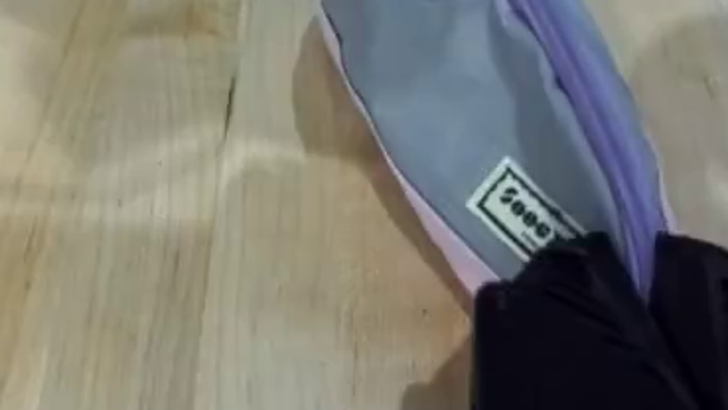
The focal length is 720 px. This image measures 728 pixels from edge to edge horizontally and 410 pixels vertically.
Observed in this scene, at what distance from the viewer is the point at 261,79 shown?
0.995 ft

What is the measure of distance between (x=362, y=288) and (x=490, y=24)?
107mm

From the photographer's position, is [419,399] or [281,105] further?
[281,105]

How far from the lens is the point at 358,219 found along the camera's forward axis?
27.3 centimetres

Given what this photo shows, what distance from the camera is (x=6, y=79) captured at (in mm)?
299

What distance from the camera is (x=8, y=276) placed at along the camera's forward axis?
25.9 cm

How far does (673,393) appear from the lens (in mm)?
129

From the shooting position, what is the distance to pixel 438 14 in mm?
206

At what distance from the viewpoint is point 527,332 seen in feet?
0.487

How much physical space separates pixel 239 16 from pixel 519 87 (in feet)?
0.540

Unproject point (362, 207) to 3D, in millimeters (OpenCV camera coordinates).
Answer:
(0, 1, 275)

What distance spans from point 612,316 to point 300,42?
0.666 feet

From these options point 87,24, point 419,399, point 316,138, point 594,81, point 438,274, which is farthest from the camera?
point 87,24

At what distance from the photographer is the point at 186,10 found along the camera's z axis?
320 millimetres

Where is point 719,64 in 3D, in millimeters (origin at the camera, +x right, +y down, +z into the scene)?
(166, -66, 319)

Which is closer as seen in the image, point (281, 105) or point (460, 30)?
point (460, 30)

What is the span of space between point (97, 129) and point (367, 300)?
0.124 meters

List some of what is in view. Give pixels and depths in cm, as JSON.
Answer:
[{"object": "label", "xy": [529, 207], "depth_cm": 19.6}]
